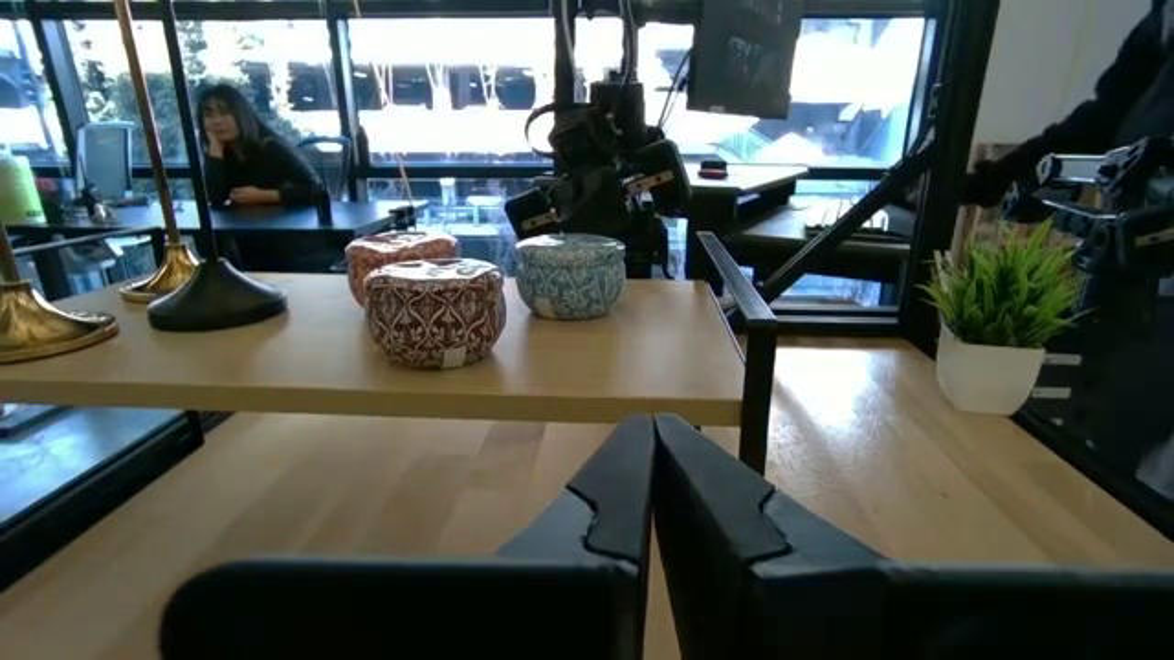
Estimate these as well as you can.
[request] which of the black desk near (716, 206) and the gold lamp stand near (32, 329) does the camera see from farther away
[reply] the black desk
